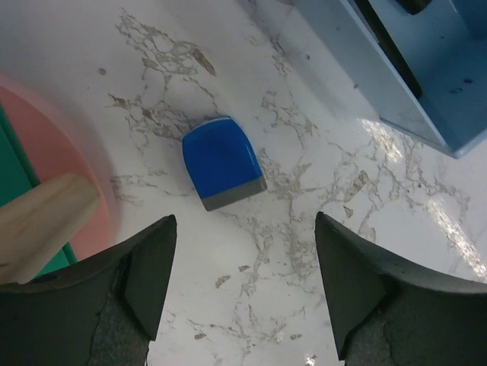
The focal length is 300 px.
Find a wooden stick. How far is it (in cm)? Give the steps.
Pixel: (39, 221)
Endpoints: (12, 201), (61, 248)
Apparent size = √((61 - 12)² + (248 - 201)²) = 68 px
Actual size ≈ 2.9 cm
Depth = focal length · actual size / apparent size = 300 · 2.9 / 68 = 12.8 cm
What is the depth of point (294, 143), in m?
0.204
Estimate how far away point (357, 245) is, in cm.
10.1
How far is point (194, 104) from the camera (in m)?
0.190
